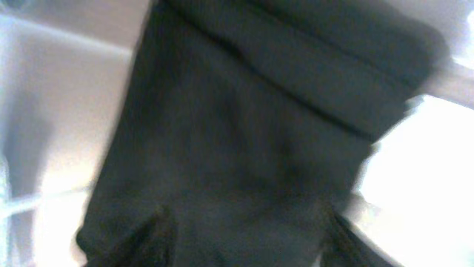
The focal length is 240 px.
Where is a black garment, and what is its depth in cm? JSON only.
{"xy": [274, 81], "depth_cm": 15.4}
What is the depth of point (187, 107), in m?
0.173
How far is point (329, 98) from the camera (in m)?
0.146
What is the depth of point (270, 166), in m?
0.167
